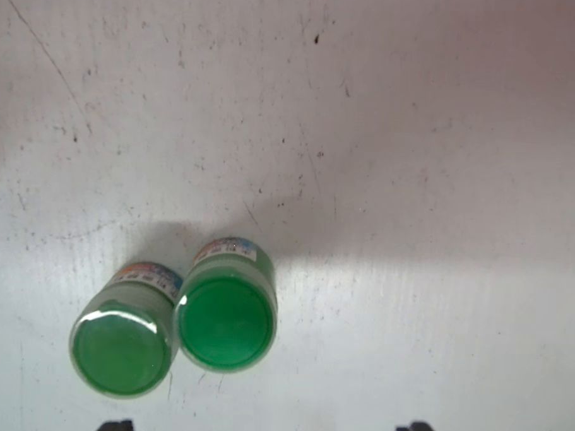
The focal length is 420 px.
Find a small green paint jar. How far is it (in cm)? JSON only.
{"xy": [228, 298], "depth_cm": 13.5}
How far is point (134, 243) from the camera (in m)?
0.166
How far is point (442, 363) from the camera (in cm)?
17.8
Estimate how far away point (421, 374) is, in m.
0.180
